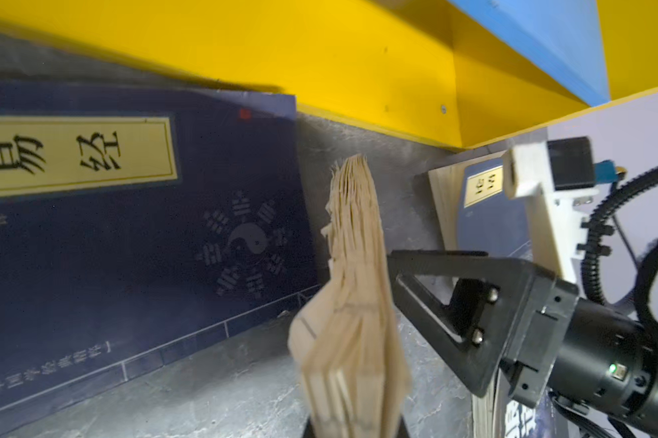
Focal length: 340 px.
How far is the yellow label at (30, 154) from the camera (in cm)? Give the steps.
Physical span ≈ 3.1 cm
Opposite edges: (30, 116), (30, 194)
Span in the image = 194 - 116 = 78 px
Depth = focal length · physical span / span in the image = 340 · 3.1 / 78 = 13.5 cm
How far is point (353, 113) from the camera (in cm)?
27.0
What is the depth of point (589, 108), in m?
0.281
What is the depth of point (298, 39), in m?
0.243
